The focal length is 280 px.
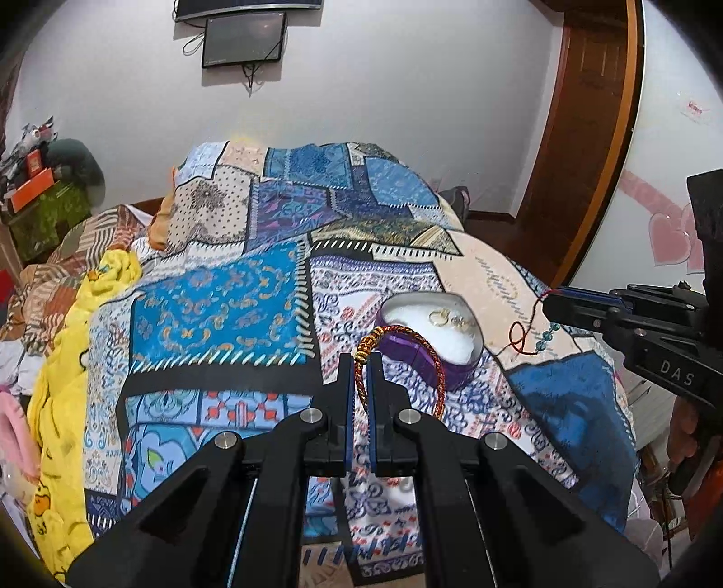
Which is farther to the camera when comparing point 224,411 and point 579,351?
point 579,351

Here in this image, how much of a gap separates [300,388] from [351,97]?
59.90 inches

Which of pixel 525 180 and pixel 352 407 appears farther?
pixel 525 180

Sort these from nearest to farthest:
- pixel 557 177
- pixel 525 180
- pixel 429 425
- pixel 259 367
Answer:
1. pixel 429 425
2. pixel 259 367
3. pixel 557 177
4. pixel 525 180

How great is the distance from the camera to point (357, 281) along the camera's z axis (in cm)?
31.8

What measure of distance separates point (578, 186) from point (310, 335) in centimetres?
200.4

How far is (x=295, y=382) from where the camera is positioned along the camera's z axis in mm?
211

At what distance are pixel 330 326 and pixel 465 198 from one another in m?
1.621

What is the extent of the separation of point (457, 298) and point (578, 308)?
6.04 inches

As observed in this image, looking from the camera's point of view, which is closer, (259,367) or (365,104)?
(259,367)

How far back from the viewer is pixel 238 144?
2.350ft

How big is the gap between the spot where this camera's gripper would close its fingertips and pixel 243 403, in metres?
0.113

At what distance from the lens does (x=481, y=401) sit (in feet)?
0.688

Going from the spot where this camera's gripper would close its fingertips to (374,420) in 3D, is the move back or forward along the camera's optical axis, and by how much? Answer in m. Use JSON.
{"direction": "back", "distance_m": 0.052}

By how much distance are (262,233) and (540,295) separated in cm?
51.5

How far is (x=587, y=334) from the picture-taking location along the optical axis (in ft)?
1.077

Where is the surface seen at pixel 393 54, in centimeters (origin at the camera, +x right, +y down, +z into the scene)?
(16.9, -129.2, 109.5)

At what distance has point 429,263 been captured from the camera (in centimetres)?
37.4

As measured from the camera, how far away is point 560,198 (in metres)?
1.532

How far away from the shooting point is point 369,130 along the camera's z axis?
139.9 centimetres

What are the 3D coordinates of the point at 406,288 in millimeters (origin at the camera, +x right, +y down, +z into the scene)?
(53, -4, 332)

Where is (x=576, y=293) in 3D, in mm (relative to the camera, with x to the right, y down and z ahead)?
(132, 1, 135)

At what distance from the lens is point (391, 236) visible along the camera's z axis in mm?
397

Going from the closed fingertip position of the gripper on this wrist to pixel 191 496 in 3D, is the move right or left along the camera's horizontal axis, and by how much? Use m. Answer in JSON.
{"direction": "left", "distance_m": 0.042}

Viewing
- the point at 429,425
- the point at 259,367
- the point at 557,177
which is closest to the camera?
the point at 429,425

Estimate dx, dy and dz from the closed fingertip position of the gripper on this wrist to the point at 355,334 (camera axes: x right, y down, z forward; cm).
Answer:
(-0.6, 0.7, 13.5)

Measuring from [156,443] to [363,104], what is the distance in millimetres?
1622
